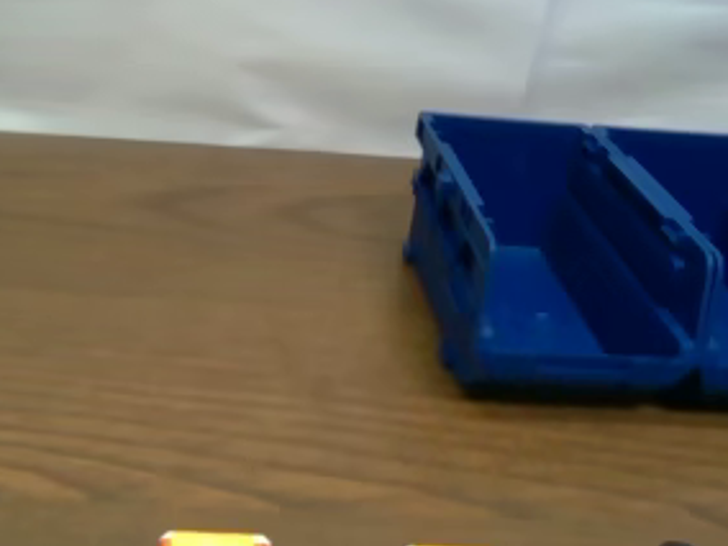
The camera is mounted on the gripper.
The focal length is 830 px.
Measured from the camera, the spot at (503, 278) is 49.2 centimeters away.
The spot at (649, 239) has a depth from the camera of 41.5 centimeters.
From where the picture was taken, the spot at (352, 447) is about 35.4 centimeters away.
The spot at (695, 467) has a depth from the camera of 38.1 centimeters.
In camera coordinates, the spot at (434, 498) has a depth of 33.8 centimeters.
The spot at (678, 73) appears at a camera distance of 61.9 centimeters.
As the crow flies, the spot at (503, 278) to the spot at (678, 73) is 23.3 centimeters.
